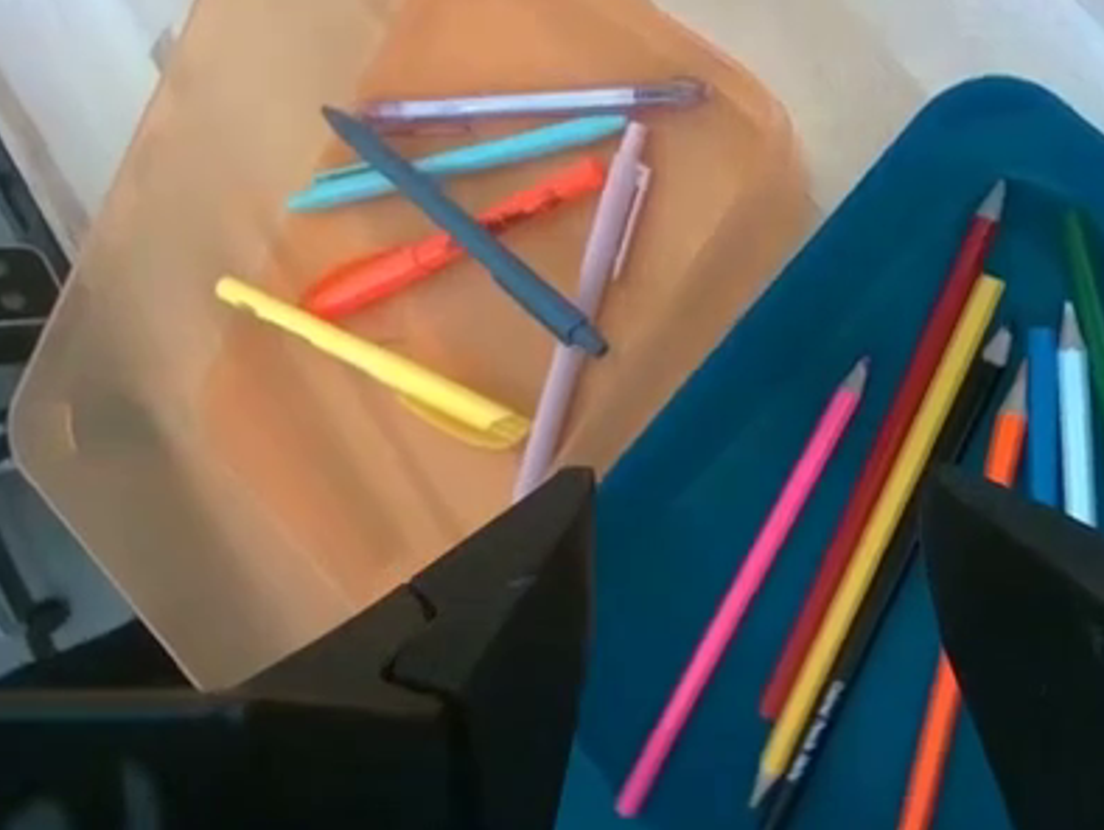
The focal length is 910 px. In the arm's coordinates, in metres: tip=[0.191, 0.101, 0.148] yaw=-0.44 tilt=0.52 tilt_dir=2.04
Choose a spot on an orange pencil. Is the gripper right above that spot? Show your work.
Orange pencil: pixel (1010, 422)
Where the gripper would land: (939, 385)
Gap right in the image: about 0.019 m
Gap up in the image: about -0.009 m
Image right, in the arm's axes = (cos(yaw), sin(yaw)) = (cos(-0.44), sin(-0.44)) = (0.905, -0.426)
Image up, in the arm's axes = (-sin(yaw), cos(yaw)) = (0.426, 0.905)
Move = gap right * image right + gap up * image up = 0.019 * (0.905, -0.426) + (-0.009) * (0.426, 0.905) = (0.013, -0.016) m
Target = tip + move = (0.191, 0.101) + (0.013, -0.016) = (0.204, 0.085) m
Distance to move = sqrt(0.013^2 + (-0.016)^2) = 0.021 m
Lined up (within 0.02 m)? 0.021 >= 0.02, so no
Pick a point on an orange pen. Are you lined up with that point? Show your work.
Orange pen: pixel (368, 279)
Where the gripper would land: (939, 385)
Gap right in the image: about -0.202 m
Gap up in the image: about 0.031 m
Image right, in the arm's axes = (cos(yaw), sin(yaw)) = (cos(-0.44), sin(-0.44)) = (0.905, -0.426)
Image up, in the arm's axes = (-sin(yaw), cos(yaw)) = (0.426, 0.905)
Move = gap right * image right + gap up * image up = -0.202 * (0.905, -0.426) + 0.031 * (0.426, 0.905) = (-0.170, 0.114) m
Target = tip + move = (0.191, 0.101) + (-0.170, 0.114) = (0.021, 0.215) m
Distance to move = sqrt((-0.170)^2 + 0.114^2) = 0.205 m
Lined up (within 0.02 m)? 0.205 >= 0.02, so no
